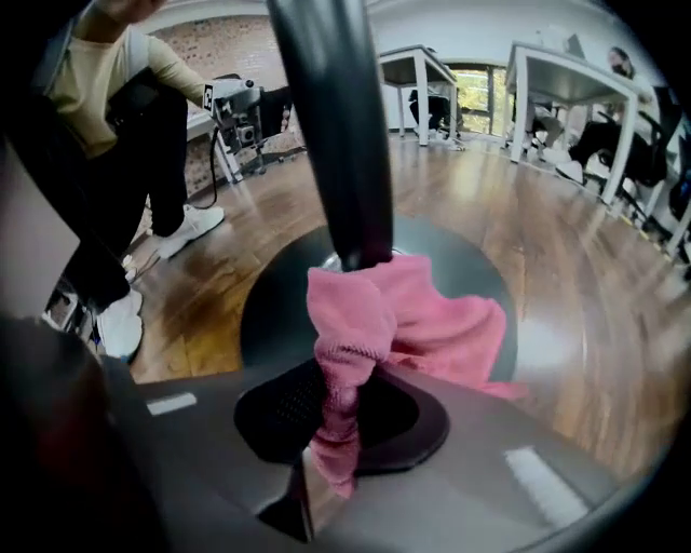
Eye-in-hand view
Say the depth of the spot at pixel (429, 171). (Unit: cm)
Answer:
About 47.1 cm.
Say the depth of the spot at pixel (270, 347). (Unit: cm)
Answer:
About 13.7 cm.
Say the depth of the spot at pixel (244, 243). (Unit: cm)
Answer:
About 32.4 cm.
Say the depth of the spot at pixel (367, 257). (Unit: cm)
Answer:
About 12.8 cm.
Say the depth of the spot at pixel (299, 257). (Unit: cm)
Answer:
About 21.8 cm.
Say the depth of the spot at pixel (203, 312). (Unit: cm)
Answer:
About 20.2 cm.
